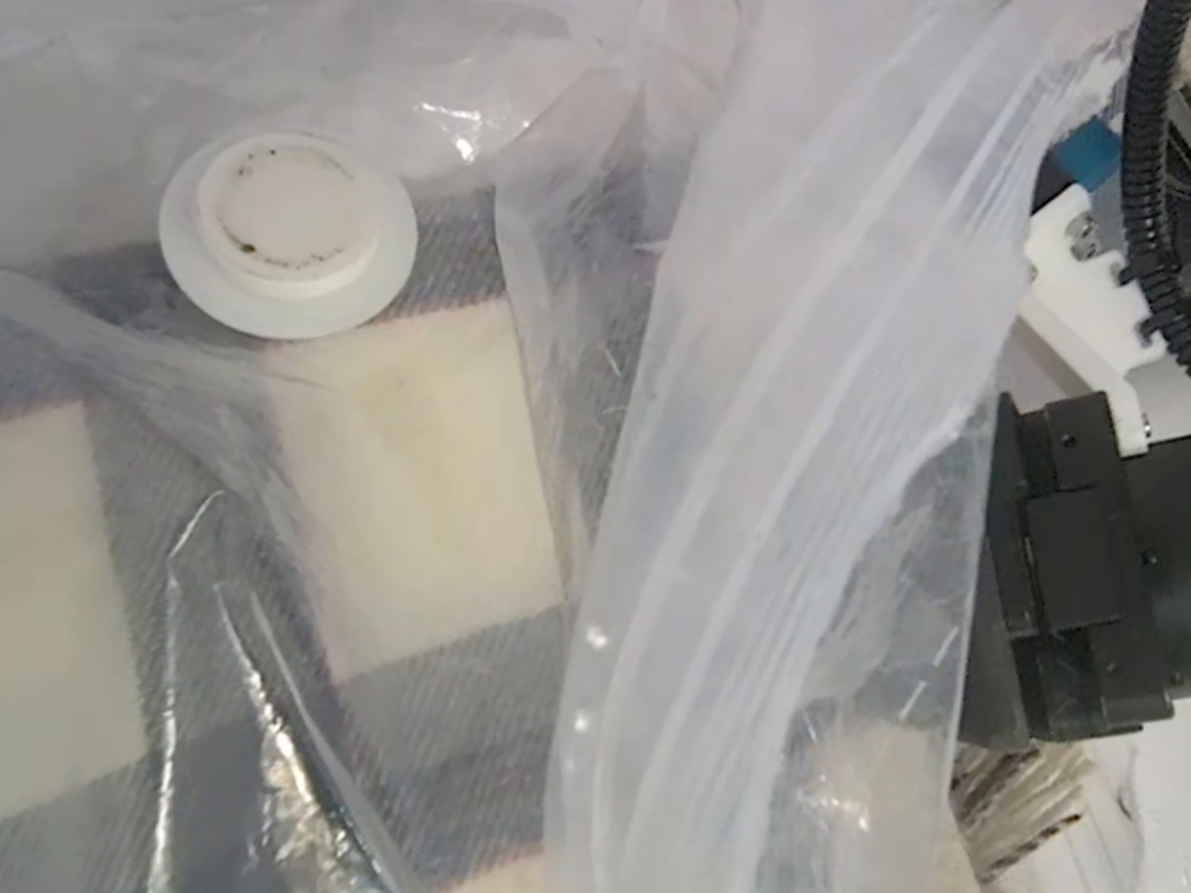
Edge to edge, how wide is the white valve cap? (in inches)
2.7
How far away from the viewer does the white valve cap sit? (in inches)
12.6
